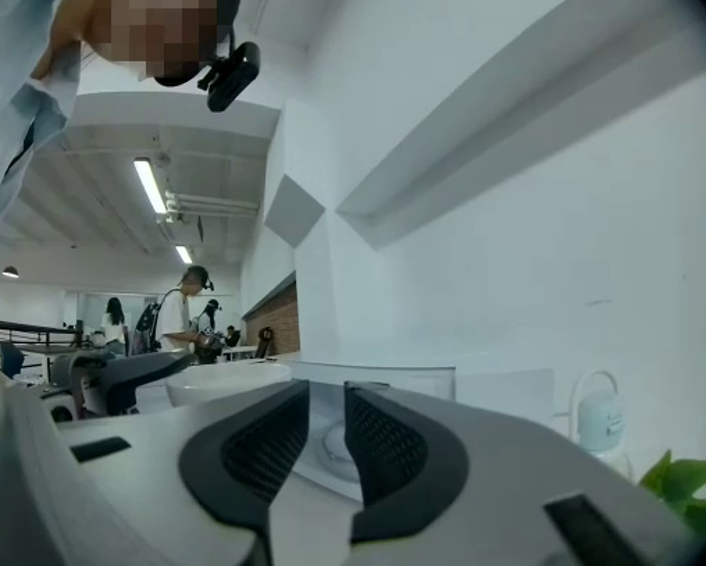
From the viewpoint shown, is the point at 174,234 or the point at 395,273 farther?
the point at 174,234

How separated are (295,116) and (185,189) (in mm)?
2680

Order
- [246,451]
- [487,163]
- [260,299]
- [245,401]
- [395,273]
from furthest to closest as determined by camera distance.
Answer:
[260,299]
[395,273]
[487,163]
[245,401]
[246,451]

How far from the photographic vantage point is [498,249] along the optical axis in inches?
16.64

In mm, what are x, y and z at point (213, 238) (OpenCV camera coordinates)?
(-2713, -878, 3484)

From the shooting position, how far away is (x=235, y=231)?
344.5 cm

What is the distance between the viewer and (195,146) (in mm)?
1698

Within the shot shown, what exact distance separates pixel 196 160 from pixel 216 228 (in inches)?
61.51

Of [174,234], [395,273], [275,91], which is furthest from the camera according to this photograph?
[174,234]

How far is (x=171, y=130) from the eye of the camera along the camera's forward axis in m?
1.393

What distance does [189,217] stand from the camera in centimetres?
254.0

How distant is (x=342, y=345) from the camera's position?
623mm

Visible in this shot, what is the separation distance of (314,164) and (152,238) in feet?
14.753

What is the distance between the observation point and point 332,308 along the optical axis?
2.166ft

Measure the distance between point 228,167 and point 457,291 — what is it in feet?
9.474

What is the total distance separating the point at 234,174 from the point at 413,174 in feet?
8.756

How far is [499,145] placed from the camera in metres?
0.389

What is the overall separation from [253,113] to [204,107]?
0.819 ft

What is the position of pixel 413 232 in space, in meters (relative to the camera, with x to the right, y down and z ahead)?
(0.187, -0.152, 0.631)

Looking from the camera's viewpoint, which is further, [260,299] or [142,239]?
[142,239]

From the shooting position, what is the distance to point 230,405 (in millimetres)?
67

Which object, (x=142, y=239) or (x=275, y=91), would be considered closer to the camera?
(x=275, y=91)

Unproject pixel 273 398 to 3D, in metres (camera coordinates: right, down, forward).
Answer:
(-0.033, 0.050, 0.079)
